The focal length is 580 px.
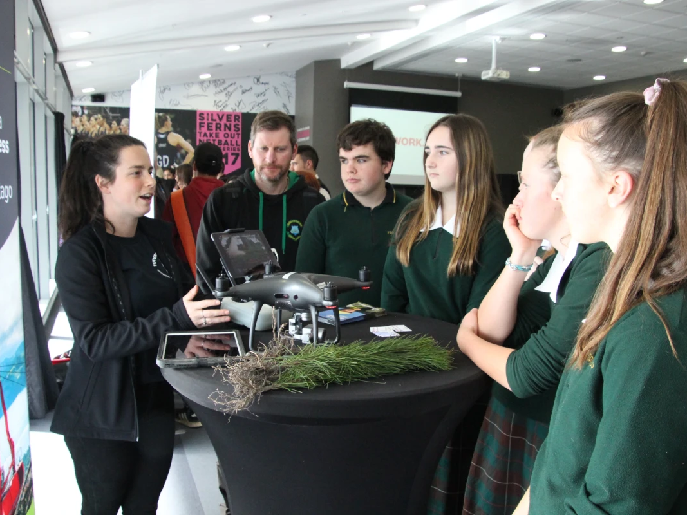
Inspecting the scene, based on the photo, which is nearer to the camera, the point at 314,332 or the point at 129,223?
the point at 314,332

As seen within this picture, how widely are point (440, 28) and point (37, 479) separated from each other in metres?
6.68

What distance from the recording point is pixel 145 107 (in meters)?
3.52

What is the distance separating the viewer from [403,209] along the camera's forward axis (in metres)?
2.23

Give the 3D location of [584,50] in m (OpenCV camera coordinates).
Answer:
(3.31, -2.84, 8.04)

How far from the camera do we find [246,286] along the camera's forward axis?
4.76 ft

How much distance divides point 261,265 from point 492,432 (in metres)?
0.77

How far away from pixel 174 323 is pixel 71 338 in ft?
13.0

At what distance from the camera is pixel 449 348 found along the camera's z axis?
1478 millimetres

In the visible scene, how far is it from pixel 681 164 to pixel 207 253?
195 centimetres

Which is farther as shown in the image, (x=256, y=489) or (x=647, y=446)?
(x=256, y=489)

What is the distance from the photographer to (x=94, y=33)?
5.63m

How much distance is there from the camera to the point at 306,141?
32.3 ft

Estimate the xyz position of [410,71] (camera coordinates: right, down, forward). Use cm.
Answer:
(116, -322, 1012)

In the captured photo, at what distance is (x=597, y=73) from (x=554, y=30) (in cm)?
330

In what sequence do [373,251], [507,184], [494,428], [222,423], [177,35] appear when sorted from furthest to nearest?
[507,184], [177,35], [373,251], [494,428], [222,423]

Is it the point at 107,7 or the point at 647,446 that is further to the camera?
the point at 107,7

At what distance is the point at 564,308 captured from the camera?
1171 millimetres

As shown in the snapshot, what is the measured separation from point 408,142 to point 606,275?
9.87 m

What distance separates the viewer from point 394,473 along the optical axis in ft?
4.39

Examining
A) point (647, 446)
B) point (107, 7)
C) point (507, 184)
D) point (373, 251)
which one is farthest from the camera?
point (507, 184)

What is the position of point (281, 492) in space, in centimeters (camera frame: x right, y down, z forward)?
(-14, 53, 131)

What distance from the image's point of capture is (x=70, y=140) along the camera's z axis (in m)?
8.05
